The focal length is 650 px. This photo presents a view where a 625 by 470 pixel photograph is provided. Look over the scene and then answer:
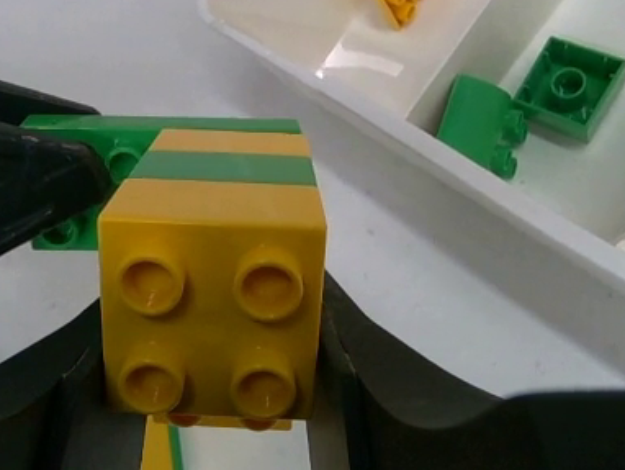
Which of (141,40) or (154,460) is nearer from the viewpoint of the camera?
(154,460)

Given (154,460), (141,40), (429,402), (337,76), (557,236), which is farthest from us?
(141,40)

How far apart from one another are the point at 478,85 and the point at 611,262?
9.8 cm

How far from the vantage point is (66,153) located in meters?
0.128

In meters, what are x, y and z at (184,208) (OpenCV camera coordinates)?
(-0.018, -0.004, 0.092)

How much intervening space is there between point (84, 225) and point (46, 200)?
0.013 metres

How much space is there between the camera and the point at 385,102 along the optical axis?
32.5cm

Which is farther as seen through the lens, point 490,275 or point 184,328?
point 490,275

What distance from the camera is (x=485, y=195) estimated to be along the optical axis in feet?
0.679

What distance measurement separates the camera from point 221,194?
0.325ft

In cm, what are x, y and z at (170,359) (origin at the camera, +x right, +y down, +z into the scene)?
(-2.0, 1.8, 9.2)

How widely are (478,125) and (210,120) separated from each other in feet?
0.481

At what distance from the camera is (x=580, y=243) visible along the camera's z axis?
192 millimetres

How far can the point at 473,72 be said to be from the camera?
268 millimetres

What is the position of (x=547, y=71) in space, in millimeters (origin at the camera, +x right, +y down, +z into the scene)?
(99, -70, 279)

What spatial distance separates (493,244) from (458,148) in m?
0.056

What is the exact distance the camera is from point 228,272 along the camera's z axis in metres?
0.090

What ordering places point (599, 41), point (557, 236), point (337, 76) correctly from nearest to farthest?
1. point (557, 236)
2. point (599, 41)
3. point (337, 76)

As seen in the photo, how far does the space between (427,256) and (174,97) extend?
0.601 ft

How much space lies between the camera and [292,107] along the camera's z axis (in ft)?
1.147

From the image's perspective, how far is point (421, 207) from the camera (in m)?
0.310

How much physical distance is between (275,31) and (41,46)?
22.7 cm

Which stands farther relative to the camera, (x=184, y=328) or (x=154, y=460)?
(x=154, y=460)
